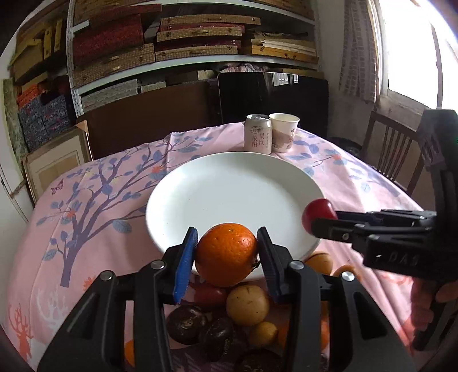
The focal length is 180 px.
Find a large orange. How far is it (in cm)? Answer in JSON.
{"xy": [226, 249], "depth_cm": 9.5}
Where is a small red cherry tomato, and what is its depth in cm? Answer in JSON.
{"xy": [320, 208], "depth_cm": 14.9}
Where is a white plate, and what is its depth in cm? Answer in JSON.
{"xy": [253, 190], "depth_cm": 29.4}
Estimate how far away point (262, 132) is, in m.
0.36
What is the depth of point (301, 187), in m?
0.27
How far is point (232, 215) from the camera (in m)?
0.25
